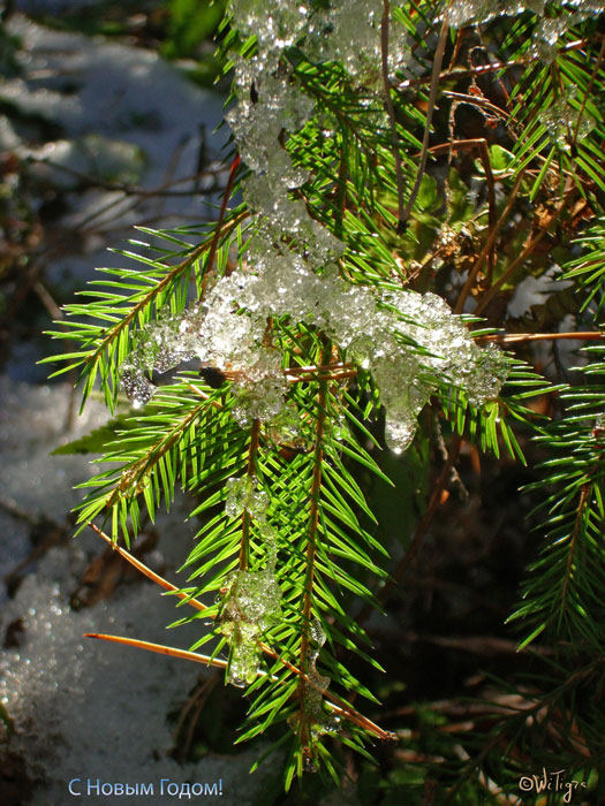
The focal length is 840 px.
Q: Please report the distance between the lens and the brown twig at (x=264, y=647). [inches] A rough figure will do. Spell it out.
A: Six inches
